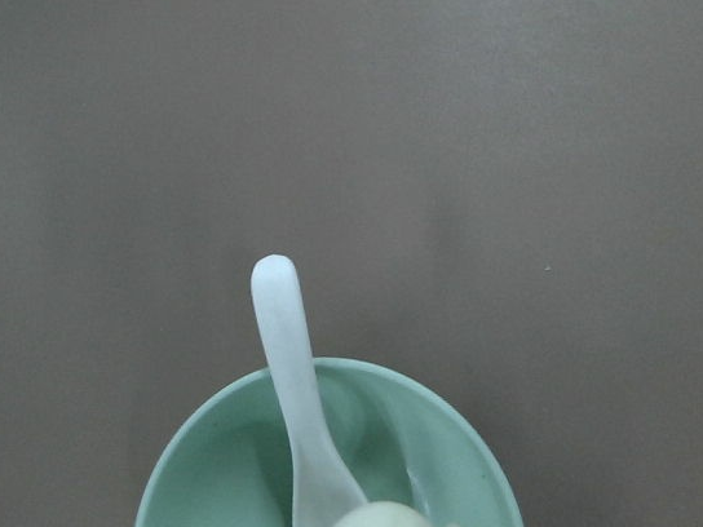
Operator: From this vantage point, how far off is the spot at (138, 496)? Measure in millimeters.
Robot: Somewhere near 264 mm.
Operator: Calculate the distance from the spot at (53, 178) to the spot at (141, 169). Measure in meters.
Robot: My estimate is 0.048 m.
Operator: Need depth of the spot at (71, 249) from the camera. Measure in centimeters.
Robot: Roughly 29.7 cm from the viewpoint.
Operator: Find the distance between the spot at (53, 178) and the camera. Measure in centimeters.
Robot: The camera is 30.8 cm from the spot at (53, 178).
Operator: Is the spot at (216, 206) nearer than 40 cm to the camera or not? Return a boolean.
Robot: true
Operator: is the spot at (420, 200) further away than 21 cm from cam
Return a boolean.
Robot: true
